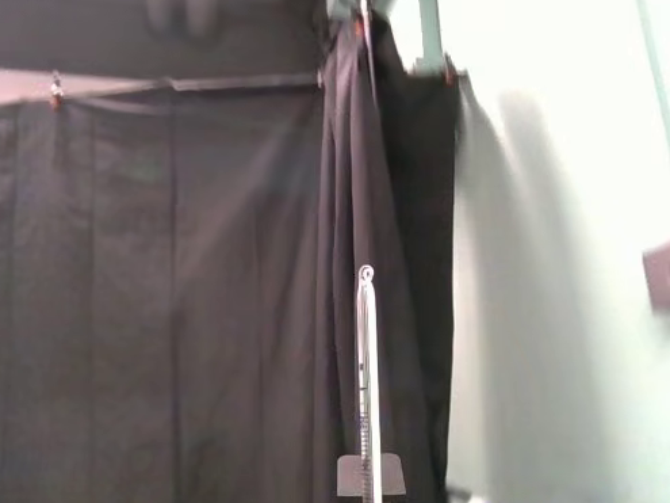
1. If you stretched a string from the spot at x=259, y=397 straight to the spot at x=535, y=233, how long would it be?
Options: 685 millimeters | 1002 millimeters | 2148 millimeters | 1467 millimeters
685 millimeters
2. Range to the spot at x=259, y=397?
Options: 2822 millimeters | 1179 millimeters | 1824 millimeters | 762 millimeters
1179 millimeters
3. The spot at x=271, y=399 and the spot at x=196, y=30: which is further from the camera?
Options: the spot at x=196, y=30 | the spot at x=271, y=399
the spot at x=196, y=30
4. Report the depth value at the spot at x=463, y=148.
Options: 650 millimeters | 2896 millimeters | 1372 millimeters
1372 millimeters
